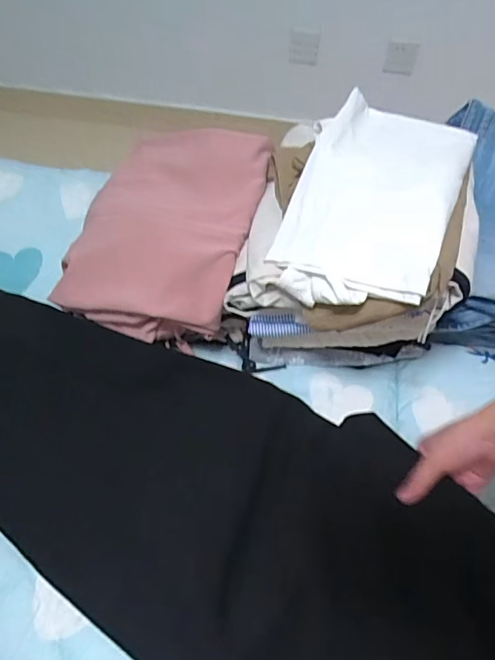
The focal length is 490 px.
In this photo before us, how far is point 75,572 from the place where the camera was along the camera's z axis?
0.561 meters

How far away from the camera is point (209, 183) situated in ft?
2.211

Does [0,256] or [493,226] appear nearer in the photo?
[493,226]

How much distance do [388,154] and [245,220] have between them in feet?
0.629

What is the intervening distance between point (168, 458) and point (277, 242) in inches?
12.23

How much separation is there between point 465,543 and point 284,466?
228 mm

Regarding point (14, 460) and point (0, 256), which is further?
point (0, 256)

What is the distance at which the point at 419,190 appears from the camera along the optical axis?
21.18 inches

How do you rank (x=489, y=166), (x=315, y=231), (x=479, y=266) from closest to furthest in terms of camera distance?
(x=315, y=231) < (x=479, y=266) < (x=489, y=166)

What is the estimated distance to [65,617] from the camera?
1.797ft

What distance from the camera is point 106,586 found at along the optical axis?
55.6 cm

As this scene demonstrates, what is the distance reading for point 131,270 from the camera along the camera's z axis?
0.619 m

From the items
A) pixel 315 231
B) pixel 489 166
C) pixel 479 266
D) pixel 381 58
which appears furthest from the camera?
pixel 381 58

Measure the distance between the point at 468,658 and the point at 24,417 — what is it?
1.915 feet

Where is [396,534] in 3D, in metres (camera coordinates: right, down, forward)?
(0.179, 0.245, 0.588)

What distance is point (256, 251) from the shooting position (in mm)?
597

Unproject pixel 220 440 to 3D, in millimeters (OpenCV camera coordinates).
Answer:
(-36, 147, 649)

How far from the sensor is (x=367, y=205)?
0.538 metres

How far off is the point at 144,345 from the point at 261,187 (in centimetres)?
26.9

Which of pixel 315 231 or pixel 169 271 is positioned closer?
pixel 315 231

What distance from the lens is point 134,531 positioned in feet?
1.961

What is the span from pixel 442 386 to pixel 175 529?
0.403 metres

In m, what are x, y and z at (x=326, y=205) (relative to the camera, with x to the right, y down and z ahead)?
(0.088, -0.138, 0.545)
